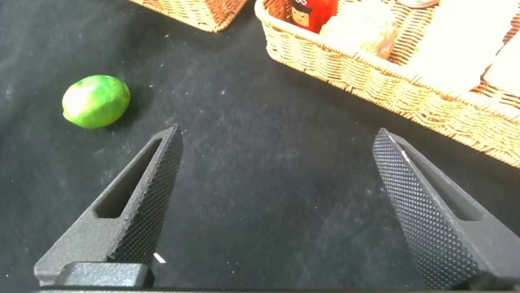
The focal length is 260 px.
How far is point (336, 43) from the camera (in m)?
0.25
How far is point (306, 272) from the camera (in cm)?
24.6
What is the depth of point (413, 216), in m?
0.09
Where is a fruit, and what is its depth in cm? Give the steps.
Position in the image: (96, 101)
Edge pixels: (96, 75), (96, 129)
Apparent span = 129 - 75 = 54 px
True span: about 6.9 cm
Distance from the camera = focal length * true span / apparent span = 260 * 6.9 / 54 = 33.2 cm
